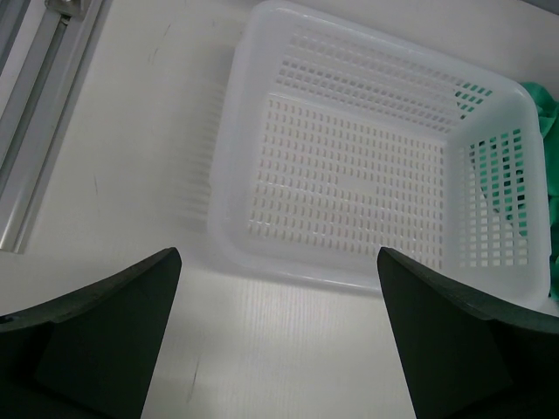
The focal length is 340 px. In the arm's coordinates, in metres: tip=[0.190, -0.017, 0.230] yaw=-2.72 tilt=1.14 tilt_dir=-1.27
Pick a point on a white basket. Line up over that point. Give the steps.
White basket: at (363, 141)
Going straight down, the gripper lands at: (229, 279)
Gap right in the image: about 0.166 m
Gap up in the image: about 0.177 m
Image right, in the arm's axes = (cos(yaw), sin(yaw)) = (cos(-2.72), sin(-2.72)) = (-0.912, -0.409)
Image up, in the arm's axes = (-sin(yaw), cos(yaw)) = (0.409, -0.912)
Move = gap right * image right + gap up * image up = 0.166 * (-0.912, -0.409) + 0.177 * (0.409, -0.912) = (-0.079, -0.229) m
Goal = tip + move = (0.190, -0.017) + (-0.079, -0.229) = (0.111, -0.246) m
Length of the move = sqrt((-0.079)^2 + (-0.229)^2) = 0.242 m
Lined up before moving (within 0.02 m)? 0.242 >= 0.02, so no
